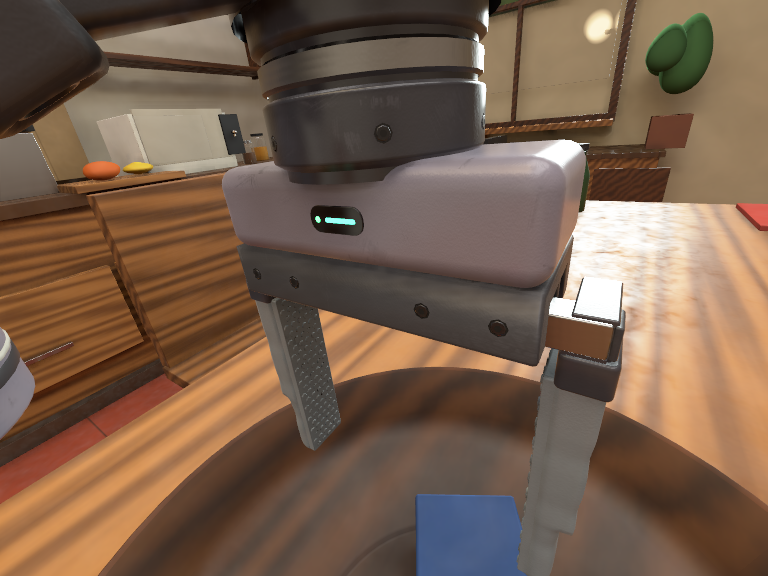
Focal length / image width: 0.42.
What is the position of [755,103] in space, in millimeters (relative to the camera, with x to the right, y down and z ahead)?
(2288, -1136, 2075)

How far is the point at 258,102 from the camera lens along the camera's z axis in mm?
3119

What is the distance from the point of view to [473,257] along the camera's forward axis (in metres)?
0.076

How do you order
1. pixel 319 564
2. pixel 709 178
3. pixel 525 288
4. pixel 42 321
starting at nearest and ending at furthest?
pixel 525 288 < pixel 319 564 < pixel 42 321 < pixel 709 178

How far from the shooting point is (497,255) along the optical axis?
2.88 inches

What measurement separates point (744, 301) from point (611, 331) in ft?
1.968

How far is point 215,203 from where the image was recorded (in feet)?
3.298

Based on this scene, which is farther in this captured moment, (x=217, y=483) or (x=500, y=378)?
(x=500, y=378)

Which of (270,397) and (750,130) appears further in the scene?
(750,130)

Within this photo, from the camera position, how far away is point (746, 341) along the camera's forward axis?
1.294 ft

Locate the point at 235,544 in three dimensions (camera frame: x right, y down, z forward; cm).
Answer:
(-9.7, 16.7, 21.9)

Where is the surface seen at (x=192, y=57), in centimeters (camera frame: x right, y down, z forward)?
(-147.7, -177.8, 259.9)

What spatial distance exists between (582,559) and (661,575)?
0.127 ft

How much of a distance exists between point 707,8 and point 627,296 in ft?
9.090

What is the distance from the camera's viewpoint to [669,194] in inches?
97.07

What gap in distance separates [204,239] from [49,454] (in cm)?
119.9

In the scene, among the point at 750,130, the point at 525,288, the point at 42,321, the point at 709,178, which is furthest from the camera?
the point at 709,178

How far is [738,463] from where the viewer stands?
26.4 cm

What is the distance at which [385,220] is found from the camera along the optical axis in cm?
8.6

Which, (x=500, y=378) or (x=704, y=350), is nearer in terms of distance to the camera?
(x=500, y=378)

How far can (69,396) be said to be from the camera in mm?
1492

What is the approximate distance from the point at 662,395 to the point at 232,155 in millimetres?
2306

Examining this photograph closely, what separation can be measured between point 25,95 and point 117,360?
2.037 metres
